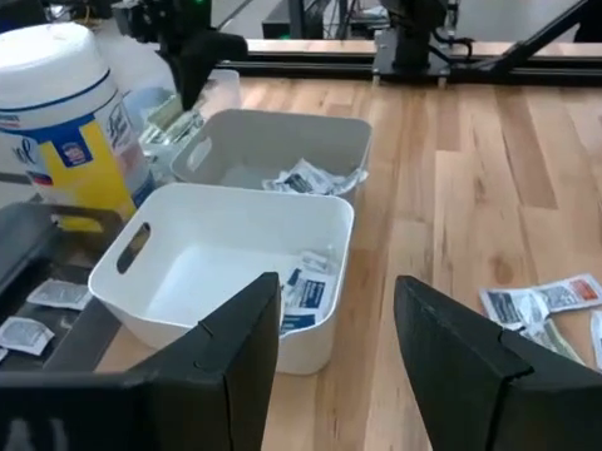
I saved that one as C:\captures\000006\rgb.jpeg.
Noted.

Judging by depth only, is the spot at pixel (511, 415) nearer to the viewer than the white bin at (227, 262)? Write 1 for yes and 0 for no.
1
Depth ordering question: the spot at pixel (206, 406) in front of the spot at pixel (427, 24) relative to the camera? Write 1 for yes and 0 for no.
1
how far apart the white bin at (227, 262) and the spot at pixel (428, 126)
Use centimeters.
Roughly 35.3 centimetres.
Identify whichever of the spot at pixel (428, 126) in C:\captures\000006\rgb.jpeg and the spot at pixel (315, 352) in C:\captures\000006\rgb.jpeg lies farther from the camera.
That would be the spot at pixel (428, 126) in C:\captures\000006\rgb.jpeg.
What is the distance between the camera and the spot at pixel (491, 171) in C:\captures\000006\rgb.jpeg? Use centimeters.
Its depth is about 49.5 centimetres.
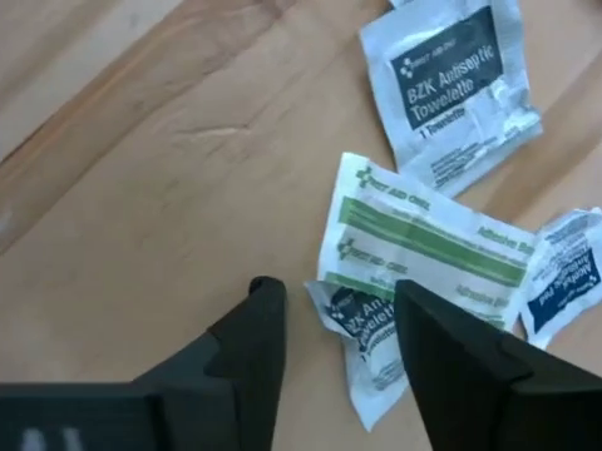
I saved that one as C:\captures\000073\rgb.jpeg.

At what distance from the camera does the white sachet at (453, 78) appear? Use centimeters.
Depth: 10.7 centimetres.
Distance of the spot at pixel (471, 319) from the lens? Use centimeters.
About 7.9 centimetres.
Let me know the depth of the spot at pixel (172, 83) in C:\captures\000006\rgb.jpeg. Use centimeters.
Maybe 61.0 centimetres.
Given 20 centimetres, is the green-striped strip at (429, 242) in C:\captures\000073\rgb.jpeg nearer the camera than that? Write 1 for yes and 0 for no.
1
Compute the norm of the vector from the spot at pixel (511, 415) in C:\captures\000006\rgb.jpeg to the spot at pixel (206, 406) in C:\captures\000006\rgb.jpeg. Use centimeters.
It's about 4.3 centimetres.
